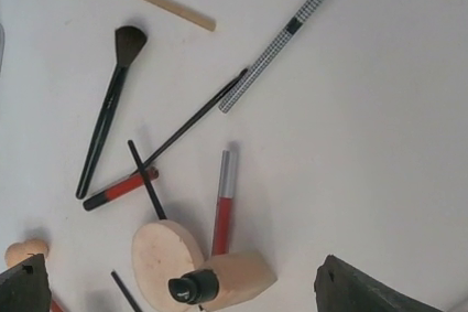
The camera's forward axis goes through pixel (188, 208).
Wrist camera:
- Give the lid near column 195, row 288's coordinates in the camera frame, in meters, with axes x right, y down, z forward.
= (0.005, 0.054, 0.323)
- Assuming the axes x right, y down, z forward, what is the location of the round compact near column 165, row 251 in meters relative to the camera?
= (-0.020, 0.039, 0.428)
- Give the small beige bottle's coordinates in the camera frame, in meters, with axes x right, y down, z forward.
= (0.034, 0.049, 0.351)
